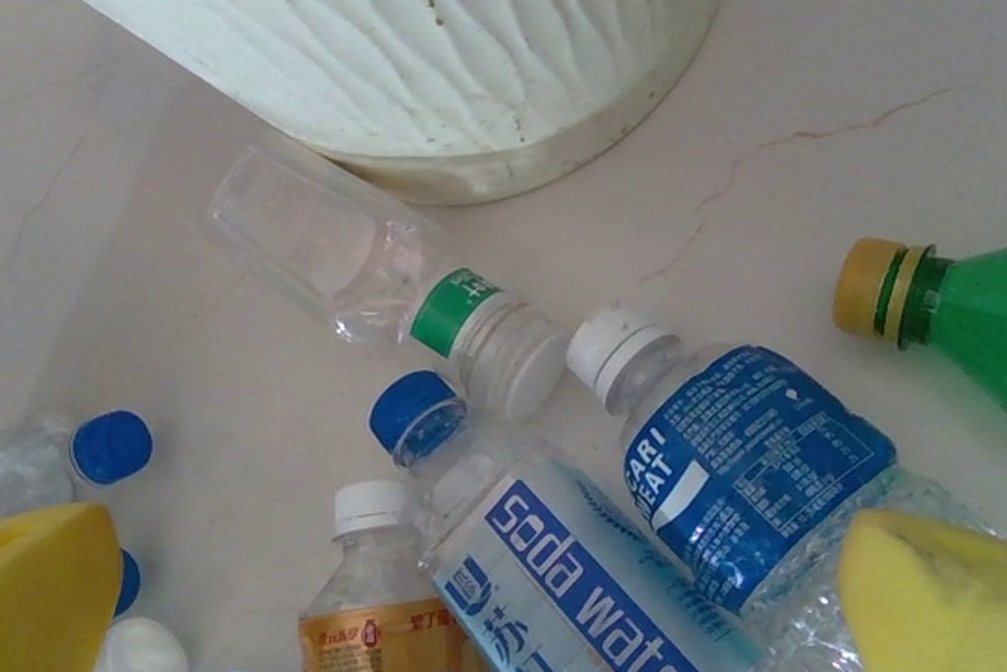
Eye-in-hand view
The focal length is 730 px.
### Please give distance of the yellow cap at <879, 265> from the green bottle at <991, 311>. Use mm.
~31 millimeters

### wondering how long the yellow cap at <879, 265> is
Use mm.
~29 millimeters

